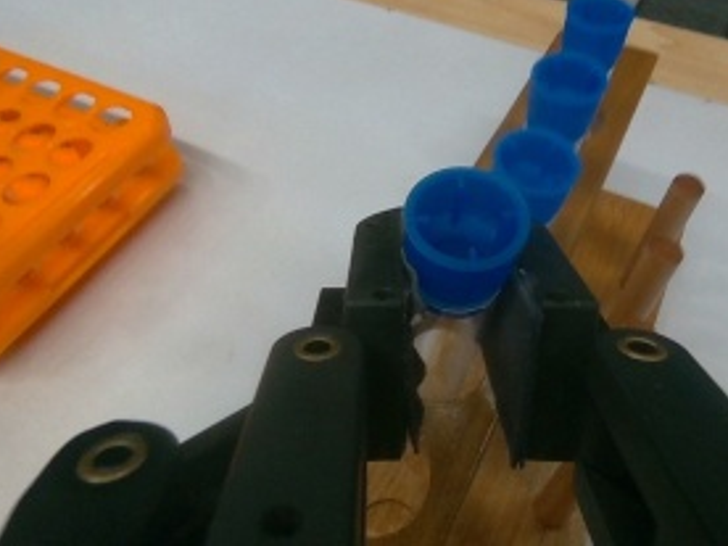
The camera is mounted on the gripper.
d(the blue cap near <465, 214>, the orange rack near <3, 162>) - 22.6cm
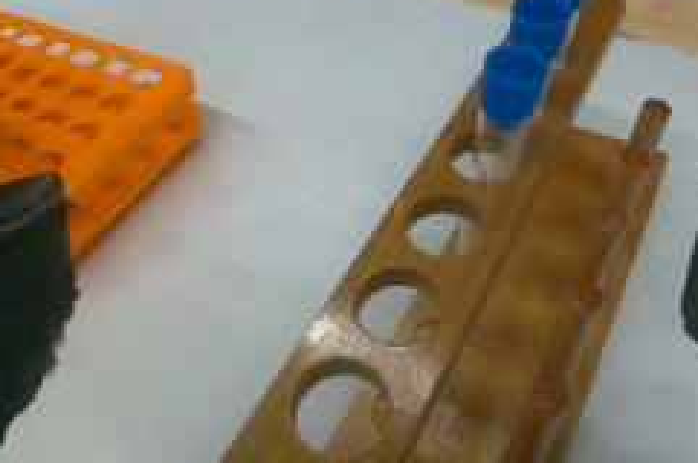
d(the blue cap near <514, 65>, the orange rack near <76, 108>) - 21.3cm
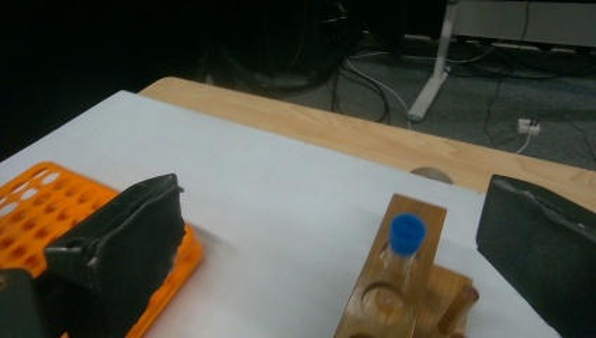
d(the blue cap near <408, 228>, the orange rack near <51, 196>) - 34.4cm
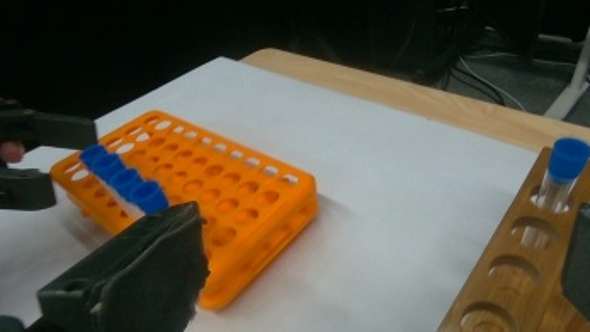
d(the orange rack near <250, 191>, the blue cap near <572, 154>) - 22.9cm
